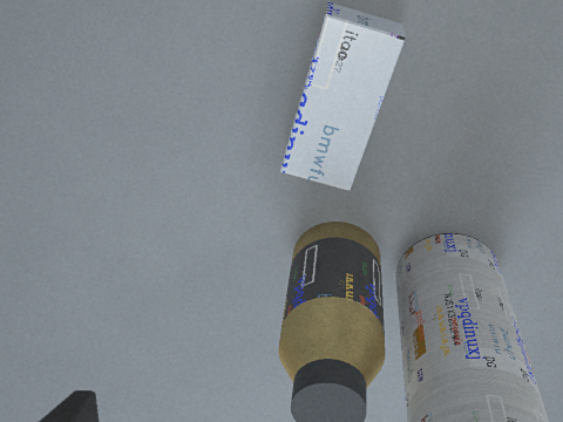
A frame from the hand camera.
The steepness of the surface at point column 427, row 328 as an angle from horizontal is 90 degrees.
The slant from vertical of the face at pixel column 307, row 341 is 27 degrees.
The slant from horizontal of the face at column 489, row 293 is 90 degrees.
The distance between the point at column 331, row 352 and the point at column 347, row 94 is 10.7cm.
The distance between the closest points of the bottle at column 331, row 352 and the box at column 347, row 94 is 3.0cm.
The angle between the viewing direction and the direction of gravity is 32 degrees.
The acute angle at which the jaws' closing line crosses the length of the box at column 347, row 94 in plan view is 74 degrees.
